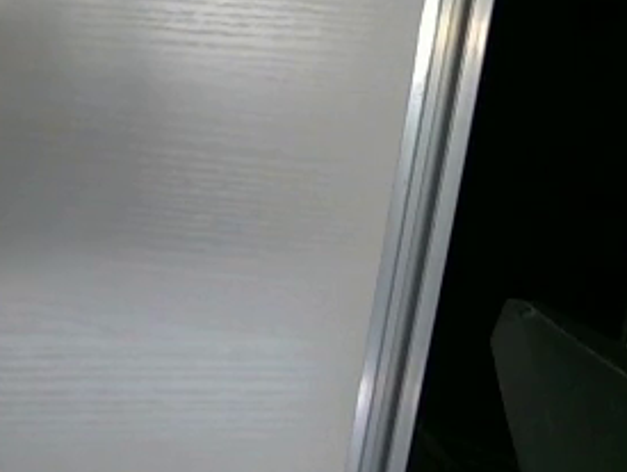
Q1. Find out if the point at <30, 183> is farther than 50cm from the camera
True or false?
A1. false

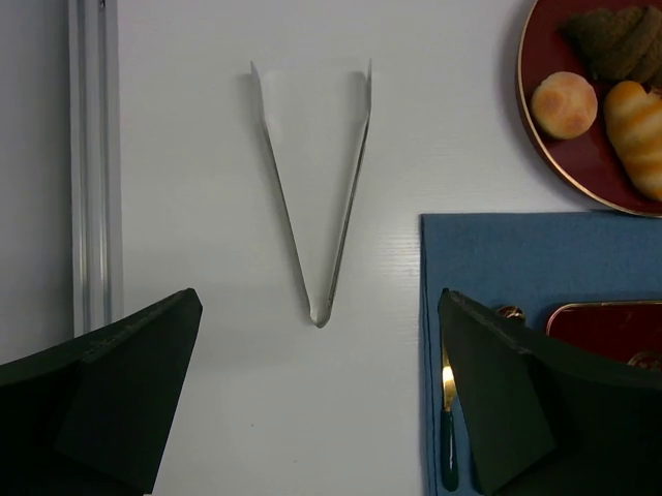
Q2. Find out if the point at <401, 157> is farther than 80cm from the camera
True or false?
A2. false

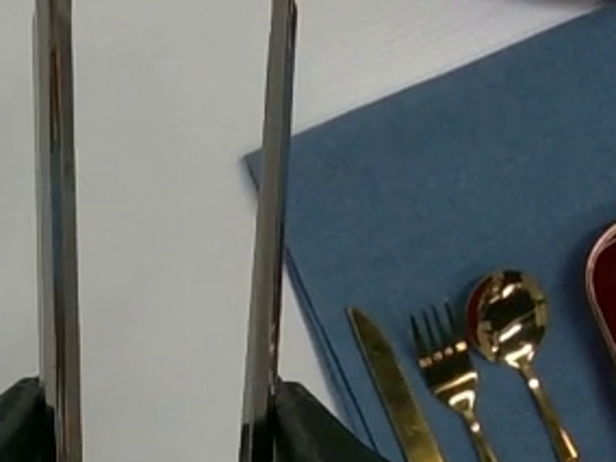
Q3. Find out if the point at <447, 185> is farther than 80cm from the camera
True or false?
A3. false

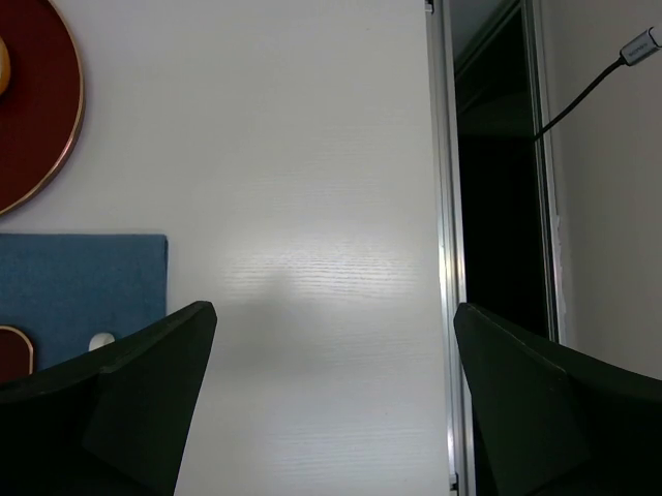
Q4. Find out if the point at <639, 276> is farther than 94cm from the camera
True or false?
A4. false

